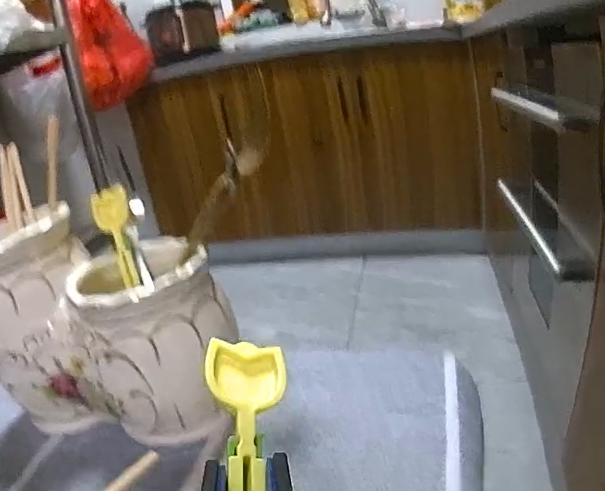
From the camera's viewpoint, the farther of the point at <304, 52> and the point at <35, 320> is the point at <304, 52>.
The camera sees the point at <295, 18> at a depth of 2.06 m.
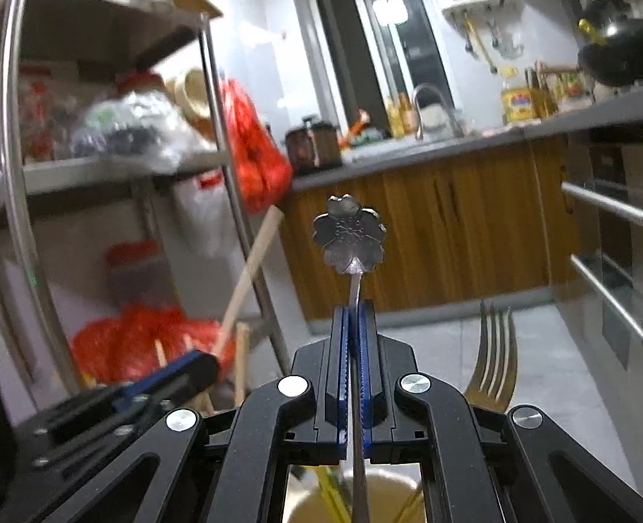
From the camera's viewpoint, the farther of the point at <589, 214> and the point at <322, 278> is the point at <322, 278>.
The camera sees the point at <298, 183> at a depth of 1.63 m.
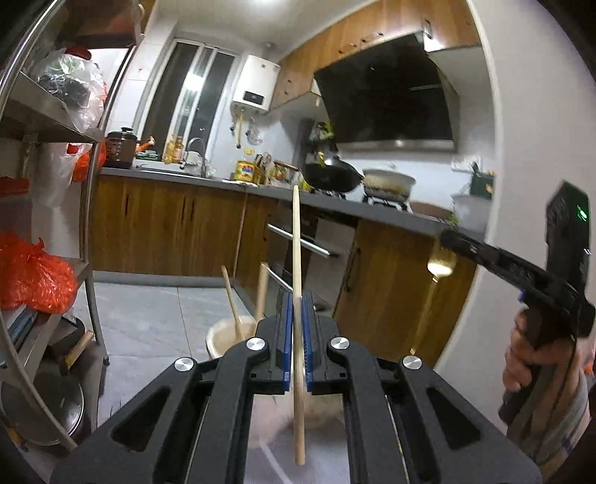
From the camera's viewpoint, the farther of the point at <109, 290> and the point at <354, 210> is the point at <109, 290>.
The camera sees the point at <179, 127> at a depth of 1.76 m.
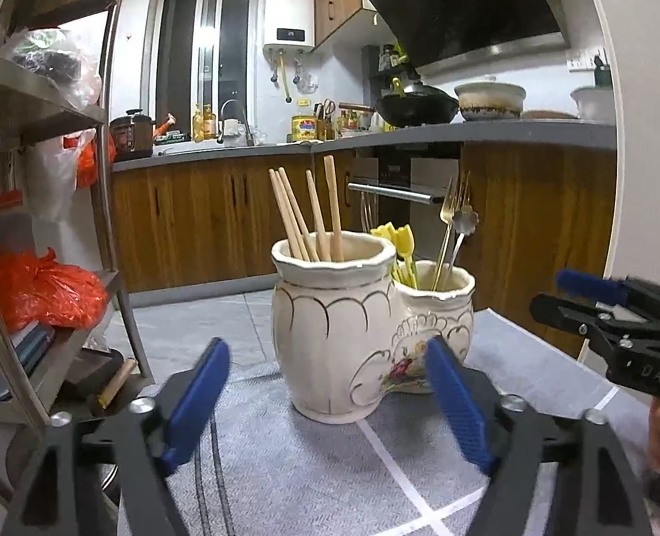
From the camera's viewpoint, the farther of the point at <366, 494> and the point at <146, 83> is the point at <146, 83>.
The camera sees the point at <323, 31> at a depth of 1.59 m.
